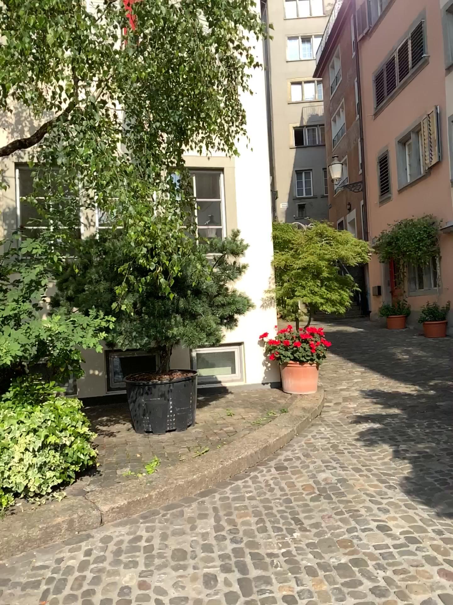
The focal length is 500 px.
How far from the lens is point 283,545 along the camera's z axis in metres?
2.78

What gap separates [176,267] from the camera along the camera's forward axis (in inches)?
151

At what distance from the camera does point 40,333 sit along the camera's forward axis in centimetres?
367

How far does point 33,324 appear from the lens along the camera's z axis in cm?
369

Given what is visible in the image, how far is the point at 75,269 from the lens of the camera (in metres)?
4.43

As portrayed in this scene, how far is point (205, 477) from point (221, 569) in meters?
1.20

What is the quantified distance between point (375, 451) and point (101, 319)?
8.45 ft

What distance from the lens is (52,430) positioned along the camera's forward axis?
3467 millimetres

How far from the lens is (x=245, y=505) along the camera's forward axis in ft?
11.0

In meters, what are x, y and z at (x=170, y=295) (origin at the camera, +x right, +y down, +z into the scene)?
(-0.52, -0.05, 4.53)

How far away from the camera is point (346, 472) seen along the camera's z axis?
3.83m

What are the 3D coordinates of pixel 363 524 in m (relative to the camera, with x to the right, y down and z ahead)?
(0.80, 1.32, 2.97)

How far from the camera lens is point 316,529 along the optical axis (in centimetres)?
295

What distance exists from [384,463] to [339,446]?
510 mm

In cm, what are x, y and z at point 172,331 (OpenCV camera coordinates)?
(-50, 27, 455)
